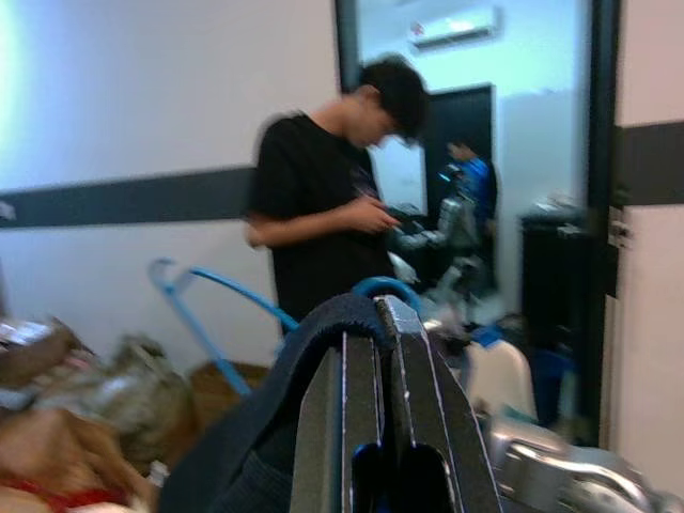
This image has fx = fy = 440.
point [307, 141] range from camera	98.5 cm
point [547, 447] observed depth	31.1 cm
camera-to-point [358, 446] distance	6.3 cm
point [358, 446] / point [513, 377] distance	94.0 cm
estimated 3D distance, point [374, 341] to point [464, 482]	3.2 cm
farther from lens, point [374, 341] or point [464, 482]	point [374, 341]
